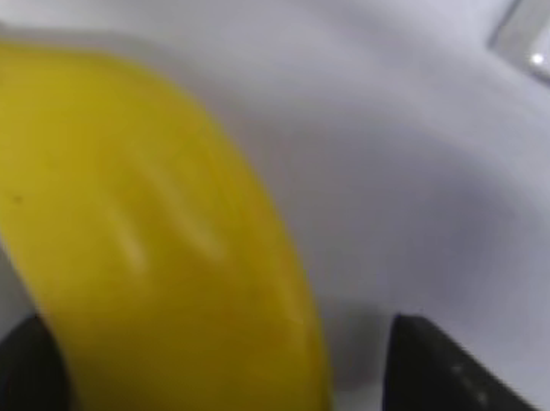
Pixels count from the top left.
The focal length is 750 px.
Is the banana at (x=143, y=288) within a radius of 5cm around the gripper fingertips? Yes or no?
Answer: Yes
